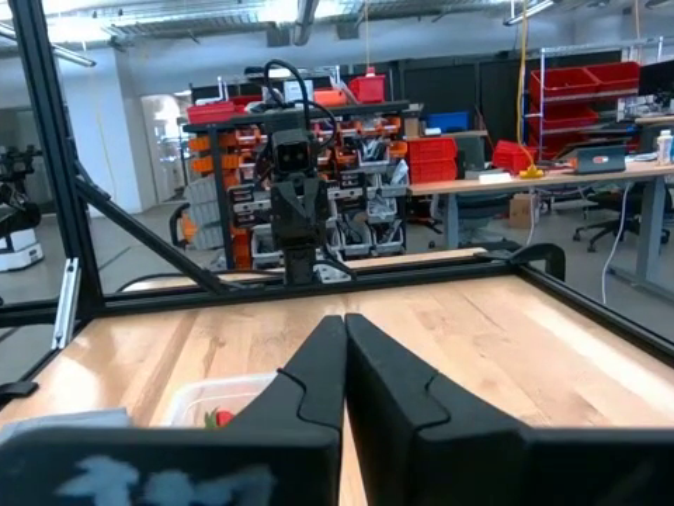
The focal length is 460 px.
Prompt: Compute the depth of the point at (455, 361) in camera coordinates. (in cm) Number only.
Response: 50.7

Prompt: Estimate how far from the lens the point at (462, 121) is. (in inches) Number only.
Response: 141.4

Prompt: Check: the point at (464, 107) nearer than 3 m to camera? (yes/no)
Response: No

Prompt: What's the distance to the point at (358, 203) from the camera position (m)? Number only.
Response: 2.085

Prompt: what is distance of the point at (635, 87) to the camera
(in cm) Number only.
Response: 352.8

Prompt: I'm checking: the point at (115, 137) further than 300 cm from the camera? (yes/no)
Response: Yes

